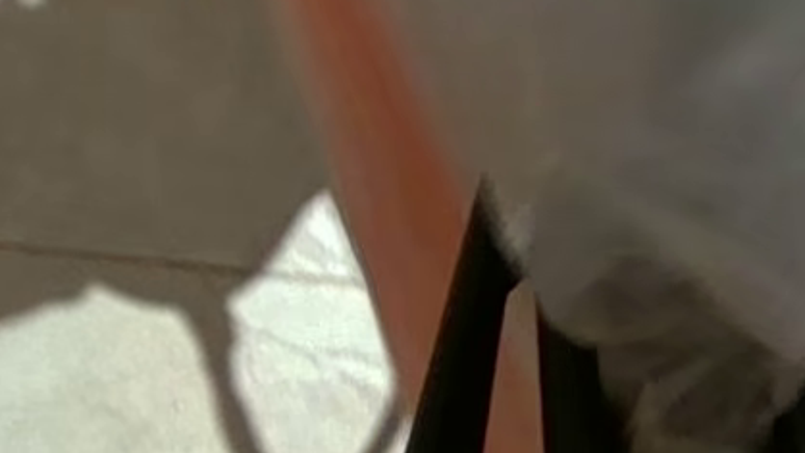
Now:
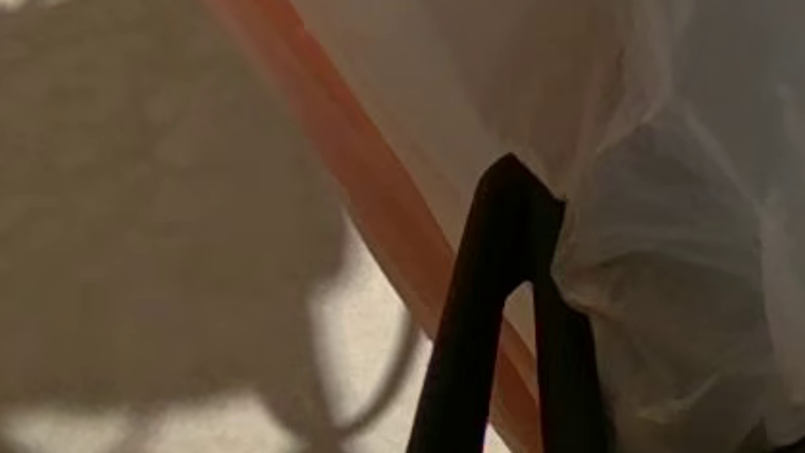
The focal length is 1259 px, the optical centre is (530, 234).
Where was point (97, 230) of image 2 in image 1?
out of view
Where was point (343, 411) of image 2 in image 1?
out of view
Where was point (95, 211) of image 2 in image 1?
out of view
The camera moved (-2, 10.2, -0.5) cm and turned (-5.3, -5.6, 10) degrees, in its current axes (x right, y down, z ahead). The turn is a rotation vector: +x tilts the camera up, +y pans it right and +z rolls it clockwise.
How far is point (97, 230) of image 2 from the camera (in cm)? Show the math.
In image 1: out of view, so can't triangulate
Estimated depth ≈ 41.7 cm
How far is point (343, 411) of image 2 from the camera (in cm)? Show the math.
In image 1: out of view, so can't triangulate
Estimated depth ≈ 45.6 cm
